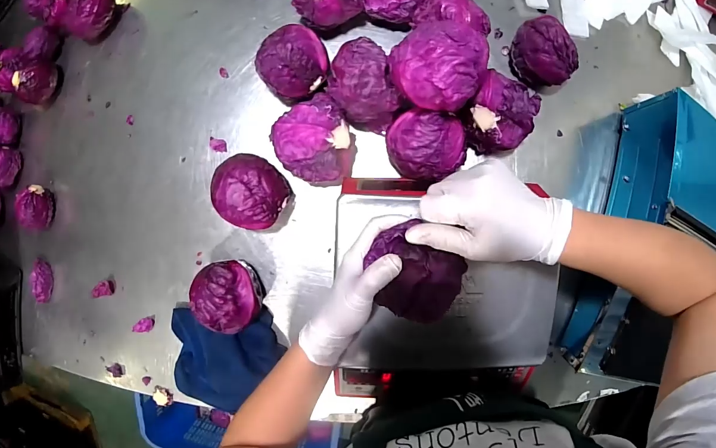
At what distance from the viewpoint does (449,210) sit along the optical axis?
10.83 inches

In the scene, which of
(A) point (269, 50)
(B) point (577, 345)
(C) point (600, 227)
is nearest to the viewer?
(C) point (600, 227)

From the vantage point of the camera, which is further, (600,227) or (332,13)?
(332,13)

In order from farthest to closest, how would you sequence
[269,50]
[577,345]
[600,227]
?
[577,345], [269,50], [600,227]

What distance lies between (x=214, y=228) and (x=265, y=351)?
210 mm

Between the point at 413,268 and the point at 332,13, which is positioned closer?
the point at 413,268

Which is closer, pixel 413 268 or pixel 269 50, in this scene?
pixel 413 268

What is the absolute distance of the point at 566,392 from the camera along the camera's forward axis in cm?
54.1

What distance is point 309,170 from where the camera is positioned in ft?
1.556

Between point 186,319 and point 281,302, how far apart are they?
17.2cm

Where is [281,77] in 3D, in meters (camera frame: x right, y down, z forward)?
(-0.100, -0.195, 0.452)

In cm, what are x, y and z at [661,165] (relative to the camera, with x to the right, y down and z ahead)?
(43.4, -8.0, 38.1)

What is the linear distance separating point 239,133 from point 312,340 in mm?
351

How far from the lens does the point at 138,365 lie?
22.62 inches

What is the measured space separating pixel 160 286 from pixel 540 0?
827mm

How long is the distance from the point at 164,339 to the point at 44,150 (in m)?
0.497

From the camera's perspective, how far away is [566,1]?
0.487m

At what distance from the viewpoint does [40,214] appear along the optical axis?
0.526m

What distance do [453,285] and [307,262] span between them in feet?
0.990

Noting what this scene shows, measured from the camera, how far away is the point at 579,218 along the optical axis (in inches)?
10.40

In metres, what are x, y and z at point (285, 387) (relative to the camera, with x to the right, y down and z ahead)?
(-0.073, 0.169, 0.347)

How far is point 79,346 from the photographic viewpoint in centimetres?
59.1

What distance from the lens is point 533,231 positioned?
26.5 cm
